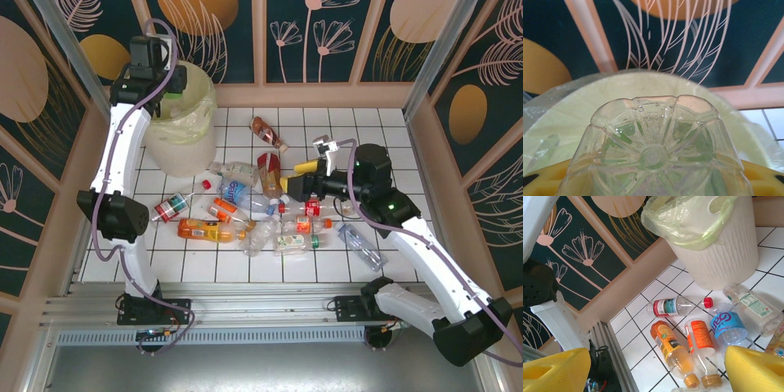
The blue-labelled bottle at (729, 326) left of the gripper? no
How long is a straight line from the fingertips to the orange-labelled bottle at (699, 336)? 31.7cm
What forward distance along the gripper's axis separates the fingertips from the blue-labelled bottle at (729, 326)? 21.6cm
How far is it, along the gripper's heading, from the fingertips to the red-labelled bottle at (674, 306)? 36.6cm
